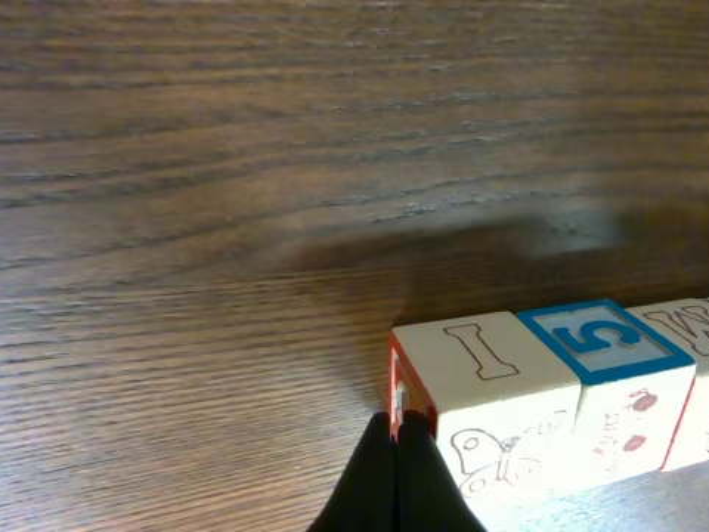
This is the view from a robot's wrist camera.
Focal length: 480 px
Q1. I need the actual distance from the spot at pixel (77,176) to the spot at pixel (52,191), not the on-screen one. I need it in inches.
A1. 0.2 inches

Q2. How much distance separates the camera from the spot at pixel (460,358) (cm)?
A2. 9.6 centimeters

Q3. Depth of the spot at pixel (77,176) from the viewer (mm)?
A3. 82 millimeters

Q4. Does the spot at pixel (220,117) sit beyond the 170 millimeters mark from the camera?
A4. no

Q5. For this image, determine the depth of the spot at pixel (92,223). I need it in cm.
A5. 8.5 centimeters

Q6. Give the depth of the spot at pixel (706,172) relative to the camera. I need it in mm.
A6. 117 millimeters

